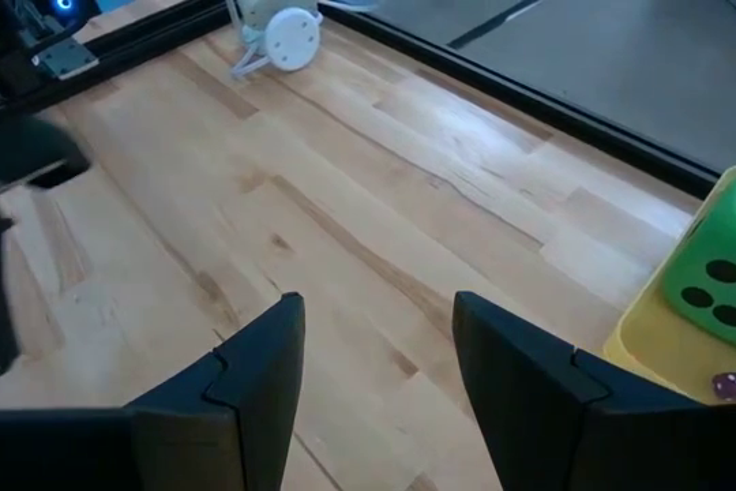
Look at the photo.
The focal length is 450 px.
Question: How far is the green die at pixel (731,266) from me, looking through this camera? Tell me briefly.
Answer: 25.2 cm, roughly.

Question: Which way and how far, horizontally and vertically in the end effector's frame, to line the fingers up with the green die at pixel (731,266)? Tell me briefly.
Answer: Go 20.9 cm right and 4.5 cm down.

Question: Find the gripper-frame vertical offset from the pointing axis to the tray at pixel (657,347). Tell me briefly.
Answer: 11.0 cm down relative to the gripper axis.

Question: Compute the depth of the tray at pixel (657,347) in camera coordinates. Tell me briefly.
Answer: Close to 28.9 cm.

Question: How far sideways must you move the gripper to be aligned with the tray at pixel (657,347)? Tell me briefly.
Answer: About 19.3 cm right.

